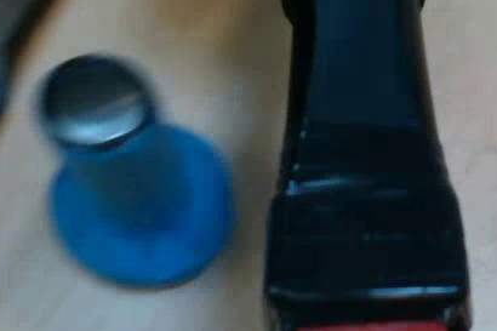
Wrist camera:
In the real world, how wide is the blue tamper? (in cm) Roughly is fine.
~5 cm.
